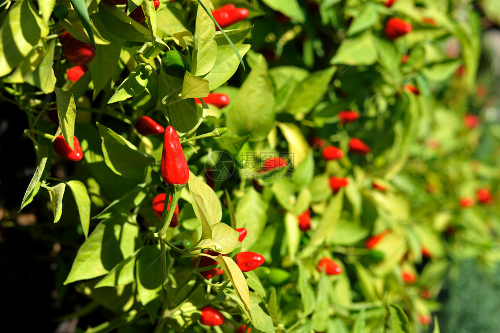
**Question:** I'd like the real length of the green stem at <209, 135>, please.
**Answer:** Best guess, 25 millimetres.

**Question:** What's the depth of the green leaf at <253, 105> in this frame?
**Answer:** It's about 366 millimetres away.

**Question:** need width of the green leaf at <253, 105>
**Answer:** Looks like 27 millimetres.

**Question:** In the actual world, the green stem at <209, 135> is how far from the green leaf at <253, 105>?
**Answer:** Roughly 76 millimetres.

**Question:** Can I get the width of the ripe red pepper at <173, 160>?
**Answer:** Best guess: 13 millimetres.

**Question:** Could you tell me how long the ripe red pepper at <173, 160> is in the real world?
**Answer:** About 30 millimetres.

